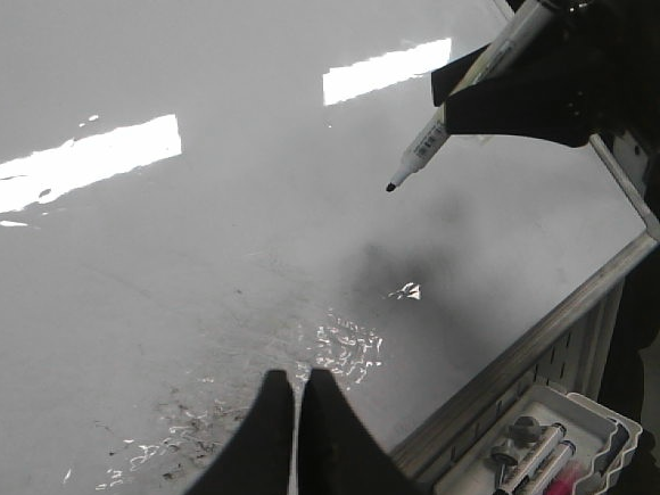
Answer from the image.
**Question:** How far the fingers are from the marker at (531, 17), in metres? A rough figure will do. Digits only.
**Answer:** 0.24

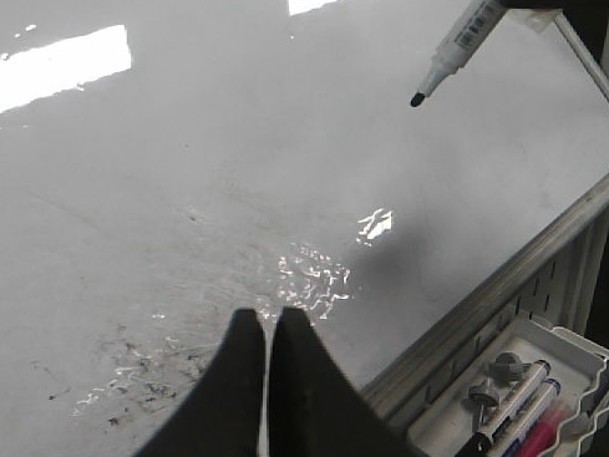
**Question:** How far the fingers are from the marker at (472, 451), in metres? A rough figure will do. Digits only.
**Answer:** 0.43

